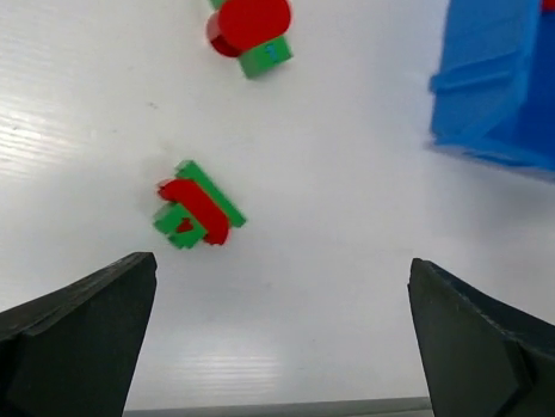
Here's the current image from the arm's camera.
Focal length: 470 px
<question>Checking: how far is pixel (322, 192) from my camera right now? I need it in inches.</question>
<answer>16.9</answer>
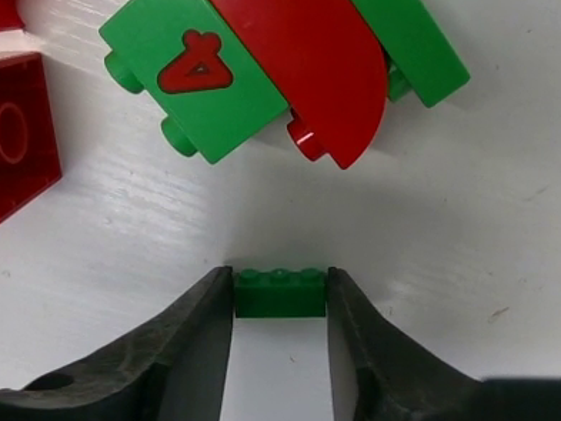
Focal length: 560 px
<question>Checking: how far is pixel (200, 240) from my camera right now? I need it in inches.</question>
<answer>5.8</answer>
